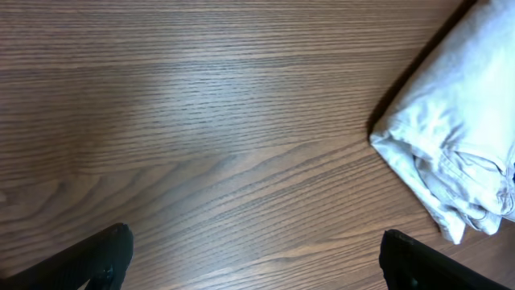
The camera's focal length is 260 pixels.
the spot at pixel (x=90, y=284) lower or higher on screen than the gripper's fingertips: Lower.
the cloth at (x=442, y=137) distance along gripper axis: 21.1 cm.
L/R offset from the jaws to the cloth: 22.0 cm to the right.
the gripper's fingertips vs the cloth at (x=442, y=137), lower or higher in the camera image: Lower.
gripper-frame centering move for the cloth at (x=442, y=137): 22.0 cm to the right, 5.4 cm down.
